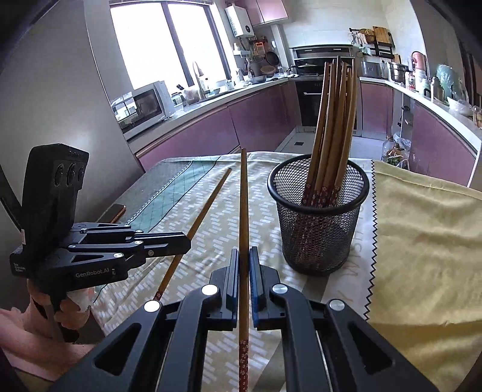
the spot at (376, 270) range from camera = 15.5 cm
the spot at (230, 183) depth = 35.4 cm
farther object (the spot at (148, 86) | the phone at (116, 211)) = The spot at (148, 86)
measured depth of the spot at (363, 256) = 17.3 cm
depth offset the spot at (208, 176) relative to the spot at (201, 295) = 33.0 cm
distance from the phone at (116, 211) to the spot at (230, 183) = 30.1 cm
